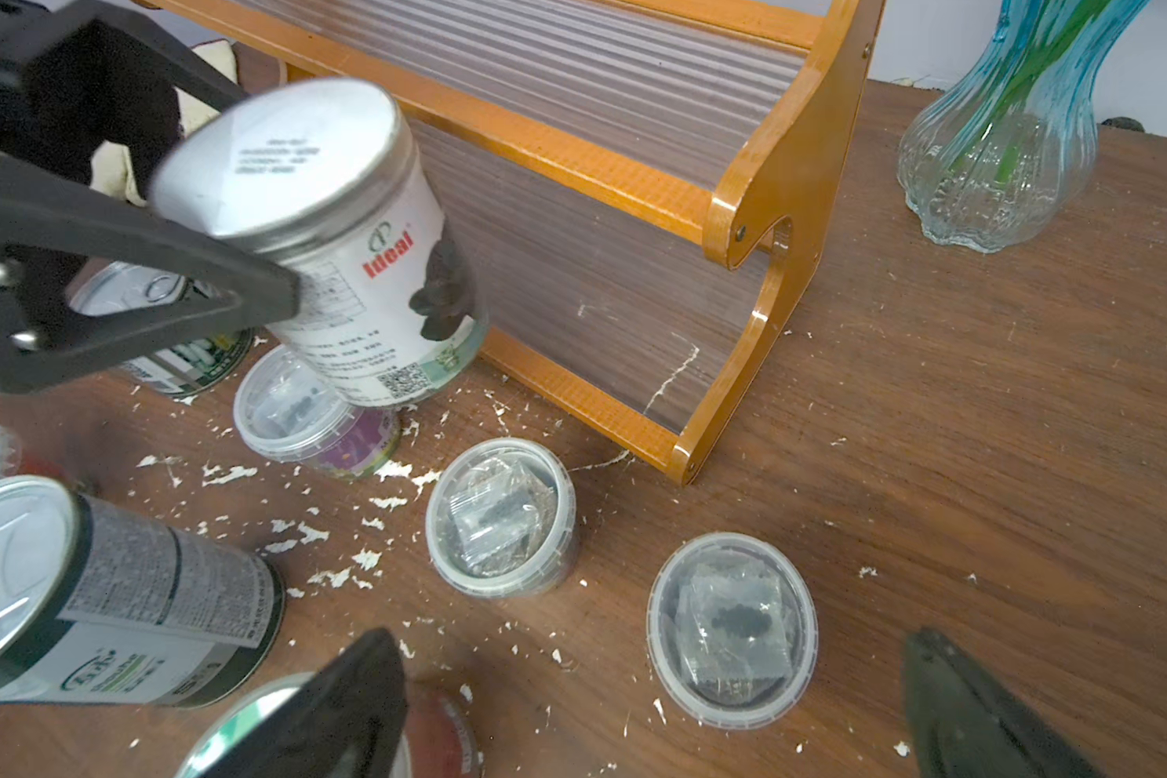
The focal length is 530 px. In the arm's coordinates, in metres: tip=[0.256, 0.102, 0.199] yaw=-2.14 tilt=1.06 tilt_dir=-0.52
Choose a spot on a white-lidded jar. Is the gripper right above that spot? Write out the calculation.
White-lidded jar: pixel (498, 524)
Spot straight below the gripper: (677, 716)
Gap right in the picture ≈ -0.081 m
Gap up in the picture ≈ 0.068 m
Picture right, in the arm's axes = (cos(yaw), sin(yaw)) = (cos(-2.14), sin(-2.14)) = (-0.539, -0.842)
Picture up, in the arm's axes = (-sin(yaw), cos(yaw)) = (0.842, -0.539)
Move = gap right × picture right + gap up × picture up = -0.081 × (-0.539, -0.842) + 0.068 × (0.842, -0.539) = (0.101, 0.032) m
Goal = tip + move = (0.256, 0.102) + (0.101, 0.032) = (0.357, 0.134) m
Distance to move = √(0.101² + 0.032²) = 0.106 m
Lined up (within 0.02 m)? 0.106 ≥ 0.02, so no
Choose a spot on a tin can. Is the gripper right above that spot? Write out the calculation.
Tin can: pixel (54, 599)
Spot straight below the gripper: (677, 716)
Gap right in the picture ≈ -0.220 m
Gap up in the picture ≈ 0.027 m
Picture right, in the arm's axes = (cos(yaw), sin(yaw)) = (cos(-2.14), sin(-2.14)) = (-0.539, -0.842)
Picture up, in the arm's axes = (-sin(yaw), cos(yaw)) = (0.842, -0.539)
Move = gap right × picture right + gap up × picture up = -0.220 × (-0.539, -0.842) + 0.027 × (0.842, -0.539) = (0.141, 0.171) m
Goal = tip + move = (0.256, 0.102) + (0.141, 0.171) = (0.397, 0.273) m
Distance to move = √(0.141² + 0.171²) = 0.222 m
Lined up (within 0.02 m)? 0.222 ≥ 0.02, so no
